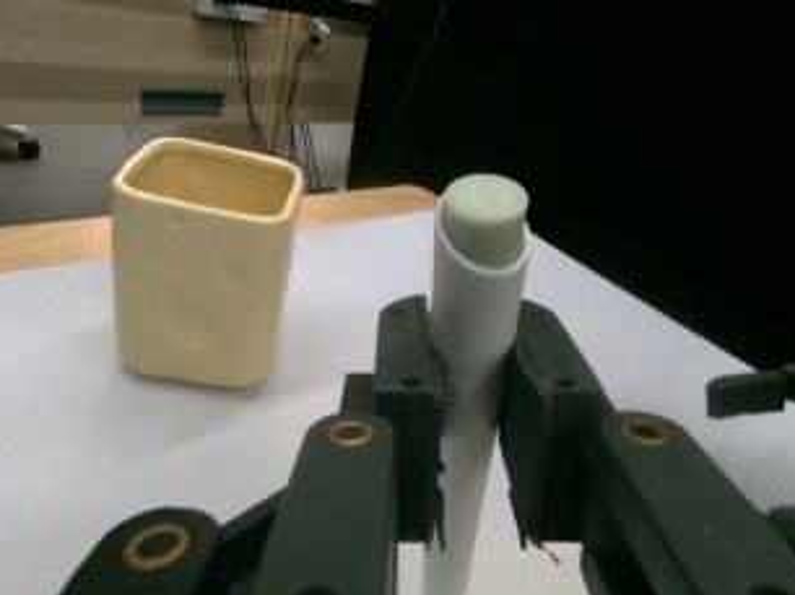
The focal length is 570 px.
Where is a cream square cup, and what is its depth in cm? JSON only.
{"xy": [203, 261], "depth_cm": 25.8}
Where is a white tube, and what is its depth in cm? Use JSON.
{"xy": [476, 323], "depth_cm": 8.6}
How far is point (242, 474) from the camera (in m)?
0.272
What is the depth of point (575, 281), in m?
0.545
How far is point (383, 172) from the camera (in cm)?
155.0
